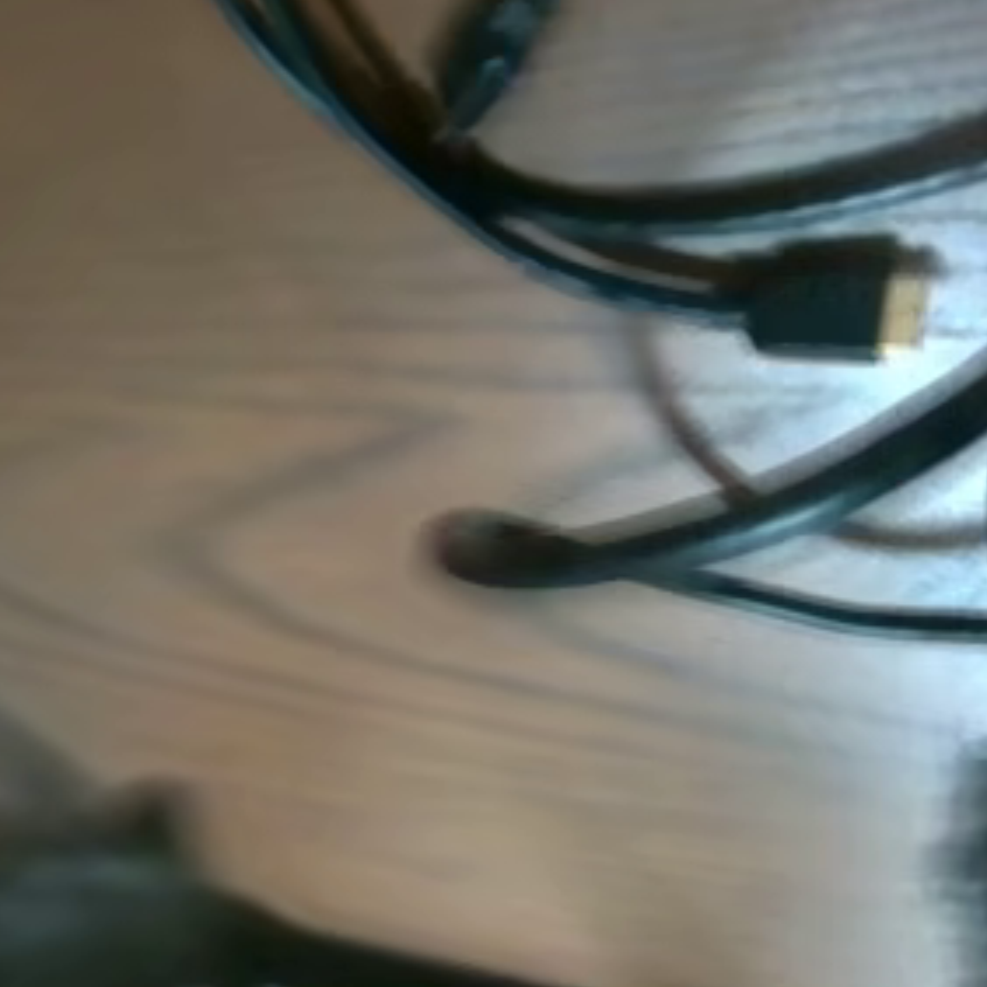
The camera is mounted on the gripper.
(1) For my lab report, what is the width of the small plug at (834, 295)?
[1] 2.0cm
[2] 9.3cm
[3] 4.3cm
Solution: [1]
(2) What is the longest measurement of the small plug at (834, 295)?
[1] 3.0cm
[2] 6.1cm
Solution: [1]
